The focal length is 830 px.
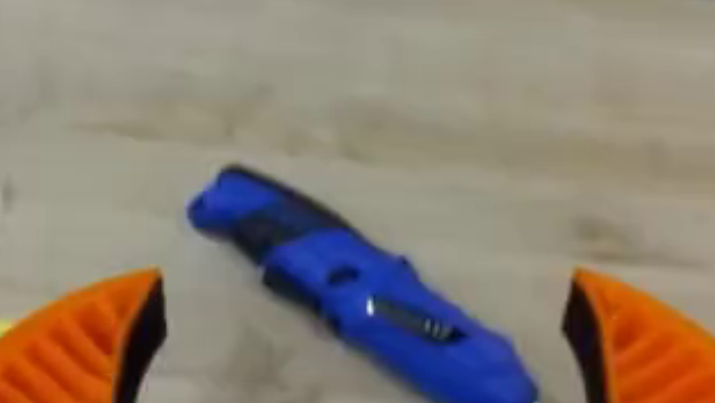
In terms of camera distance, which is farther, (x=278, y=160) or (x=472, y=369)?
(x=278, y=160)

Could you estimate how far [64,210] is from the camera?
0.46 meters

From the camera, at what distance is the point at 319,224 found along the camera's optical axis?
1.427ft

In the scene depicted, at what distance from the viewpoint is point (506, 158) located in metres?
0.50

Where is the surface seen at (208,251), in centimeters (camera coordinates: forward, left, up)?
(46.2, 8.3, -2.8)

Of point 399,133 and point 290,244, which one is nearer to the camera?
point 290,244

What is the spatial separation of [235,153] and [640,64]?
259mm

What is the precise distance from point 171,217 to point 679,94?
0.32m

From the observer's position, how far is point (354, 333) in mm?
416

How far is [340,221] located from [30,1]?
0.795ft

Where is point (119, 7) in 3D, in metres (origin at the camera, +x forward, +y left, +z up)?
(0.514, 0.146, 0.119)

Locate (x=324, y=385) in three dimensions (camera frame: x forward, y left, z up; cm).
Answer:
(44.0, 1.8, -9.9)

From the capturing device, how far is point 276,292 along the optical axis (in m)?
0.45

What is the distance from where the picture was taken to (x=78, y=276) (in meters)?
0.45

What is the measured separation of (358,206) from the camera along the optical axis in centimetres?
47.9

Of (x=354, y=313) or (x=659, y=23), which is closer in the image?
(x=354, y=313)

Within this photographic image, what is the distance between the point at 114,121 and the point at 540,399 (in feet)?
0.94

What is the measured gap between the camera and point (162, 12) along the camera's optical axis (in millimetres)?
516

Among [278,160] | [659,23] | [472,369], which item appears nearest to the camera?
[472,369]

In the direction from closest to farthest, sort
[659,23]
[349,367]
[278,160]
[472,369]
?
[472,369] → [349,367] → [278,160] → [659,23]

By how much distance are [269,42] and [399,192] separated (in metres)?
0.12

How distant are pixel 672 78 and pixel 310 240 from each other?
0.856 ft

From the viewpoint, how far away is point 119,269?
454 millimetres
